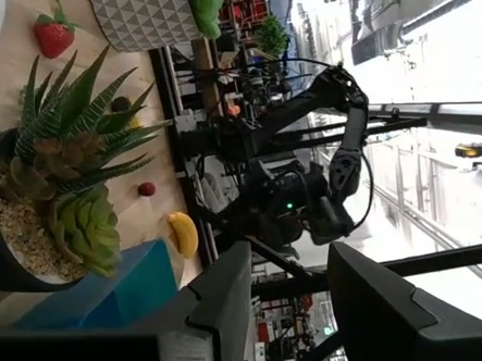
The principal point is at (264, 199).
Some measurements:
- What is the position of the spiky potted plant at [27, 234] relative to the gripper's fingertip point, as x, y, z in centimetres with camera axes x right, y down, z forward?
= (-14.0, 0.1, 8.4)
